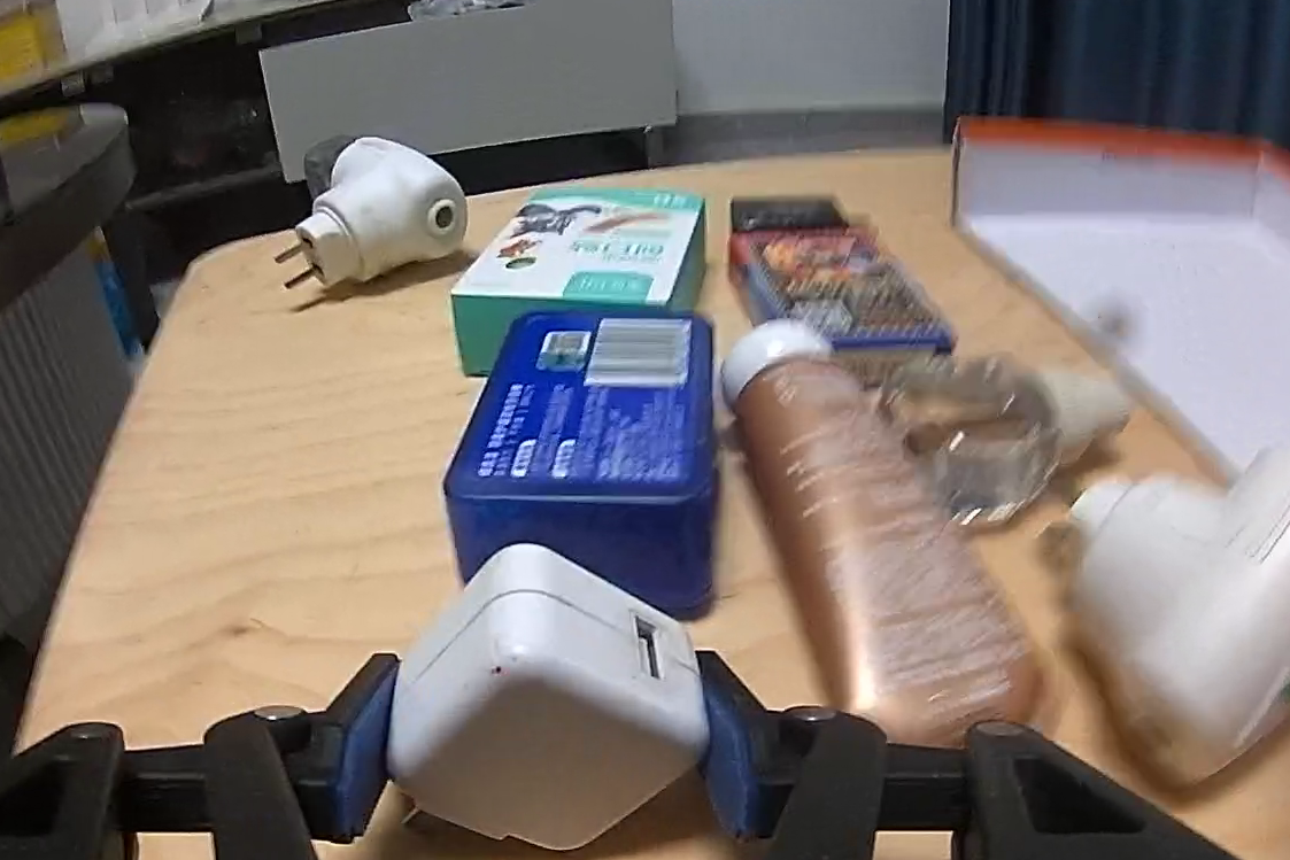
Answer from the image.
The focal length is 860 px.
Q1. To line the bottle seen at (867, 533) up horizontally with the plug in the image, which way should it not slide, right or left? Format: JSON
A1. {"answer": "right"}

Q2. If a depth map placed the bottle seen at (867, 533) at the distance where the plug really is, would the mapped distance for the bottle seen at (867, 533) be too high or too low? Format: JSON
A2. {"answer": "too high"}

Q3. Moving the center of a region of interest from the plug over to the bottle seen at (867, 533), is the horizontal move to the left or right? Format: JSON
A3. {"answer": "right"}

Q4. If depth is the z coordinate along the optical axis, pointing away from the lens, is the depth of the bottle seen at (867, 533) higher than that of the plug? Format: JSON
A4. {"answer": "no"}

